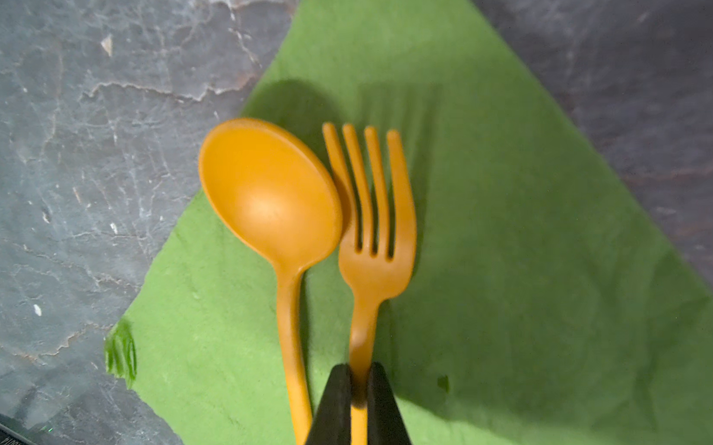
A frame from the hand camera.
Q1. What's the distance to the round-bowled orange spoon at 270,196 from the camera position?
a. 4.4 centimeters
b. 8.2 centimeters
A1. b

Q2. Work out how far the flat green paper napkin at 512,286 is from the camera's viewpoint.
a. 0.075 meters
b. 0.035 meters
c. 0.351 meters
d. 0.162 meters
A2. a

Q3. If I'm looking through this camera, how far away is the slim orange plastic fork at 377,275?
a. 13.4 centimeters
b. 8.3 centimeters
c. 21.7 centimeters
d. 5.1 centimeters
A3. b

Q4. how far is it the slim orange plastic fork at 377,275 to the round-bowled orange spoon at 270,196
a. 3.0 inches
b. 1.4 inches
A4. b

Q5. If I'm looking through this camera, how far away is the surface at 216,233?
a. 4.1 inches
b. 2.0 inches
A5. a

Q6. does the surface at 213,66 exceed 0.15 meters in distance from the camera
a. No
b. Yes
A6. a

